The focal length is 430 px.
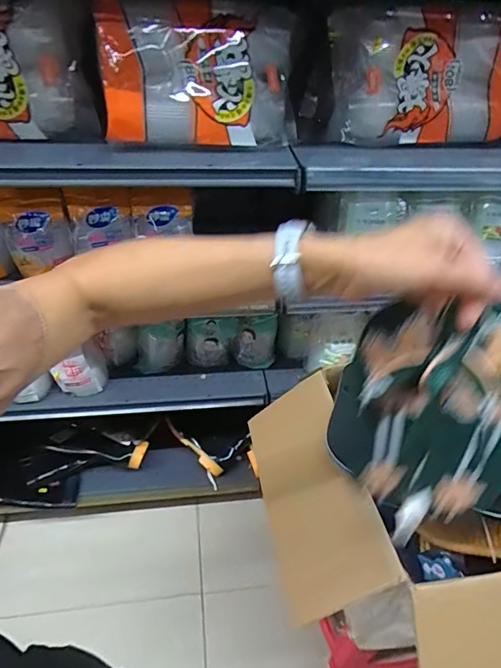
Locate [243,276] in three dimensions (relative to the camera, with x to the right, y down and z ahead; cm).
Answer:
(-0.5, -4.4, 32.2)

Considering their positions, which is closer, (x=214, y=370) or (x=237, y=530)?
(x=214, y=370)

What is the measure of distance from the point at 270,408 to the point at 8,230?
2.183 ft

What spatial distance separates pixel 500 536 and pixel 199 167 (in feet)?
2.441

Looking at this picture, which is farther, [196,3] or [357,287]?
[196,3]

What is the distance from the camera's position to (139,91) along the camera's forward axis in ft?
2.213

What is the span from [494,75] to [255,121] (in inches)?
17.20

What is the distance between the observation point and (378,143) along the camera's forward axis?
0.790 metres

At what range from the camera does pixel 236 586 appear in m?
1.270

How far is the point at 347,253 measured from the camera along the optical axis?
299 millimetres

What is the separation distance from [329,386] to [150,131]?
1.952ft

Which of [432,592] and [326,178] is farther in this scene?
[326,178]

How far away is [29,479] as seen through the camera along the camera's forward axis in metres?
1.284

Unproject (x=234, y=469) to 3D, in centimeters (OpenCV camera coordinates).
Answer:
(-4.9, 41.2, 135.1)

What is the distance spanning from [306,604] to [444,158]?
0.797 metres

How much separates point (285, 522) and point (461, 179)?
2.319 feet

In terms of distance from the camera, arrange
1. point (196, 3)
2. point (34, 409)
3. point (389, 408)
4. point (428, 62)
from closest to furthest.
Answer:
1. point (389, 408)
2. point (196, 3)
3. point (428, 62)
4. point (34, 409)

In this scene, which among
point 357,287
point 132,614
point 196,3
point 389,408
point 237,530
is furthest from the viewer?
point 237,530

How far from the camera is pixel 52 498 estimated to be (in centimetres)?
128.6

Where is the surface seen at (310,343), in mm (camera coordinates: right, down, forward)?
(164, 23, 1196)

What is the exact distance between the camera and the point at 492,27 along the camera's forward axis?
702 millimetres

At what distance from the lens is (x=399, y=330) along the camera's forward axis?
39.9 cm

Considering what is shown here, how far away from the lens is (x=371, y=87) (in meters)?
0.728
